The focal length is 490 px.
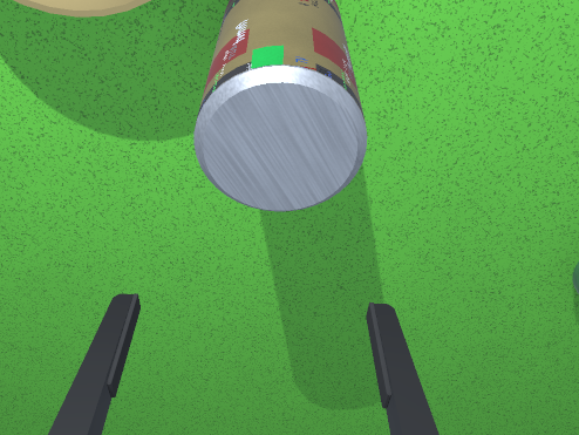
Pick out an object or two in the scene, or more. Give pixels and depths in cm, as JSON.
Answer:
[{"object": "can", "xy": [280, 97], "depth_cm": 17.1}]

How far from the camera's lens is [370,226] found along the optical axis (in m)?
0.38

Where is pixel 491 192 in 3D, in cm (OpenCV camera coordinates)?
(14.2, -1.8, 35.8)

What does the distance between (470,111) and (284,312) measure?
0.24 meters

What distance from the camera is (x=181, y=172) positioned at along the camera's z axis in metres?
0.34

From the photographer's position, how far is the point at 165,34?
0.911ft

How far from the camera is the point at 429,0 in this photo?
0.27m

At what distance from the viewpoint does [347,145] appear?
0.18 metres

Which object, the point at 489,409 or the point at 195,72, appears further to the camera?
the point at 489,409

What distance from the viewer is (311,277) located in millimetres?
418

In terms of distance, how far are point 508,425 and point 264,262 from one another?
1.263ft

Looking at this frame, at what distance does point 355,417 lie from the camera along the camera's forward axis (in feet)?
1.91

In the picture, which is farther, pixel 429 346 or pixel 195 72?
pixel 429 346

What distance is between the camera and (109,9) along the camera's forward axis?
224 mm

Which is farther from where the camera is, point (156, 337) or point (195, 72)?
point (156, 337)

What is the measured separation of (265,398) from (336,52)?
17.66 inches

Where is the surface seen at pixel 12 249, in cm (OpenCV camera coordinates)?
(-22.8, 2.6, 39.5)

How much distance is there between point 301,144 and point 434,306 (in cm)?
30.7
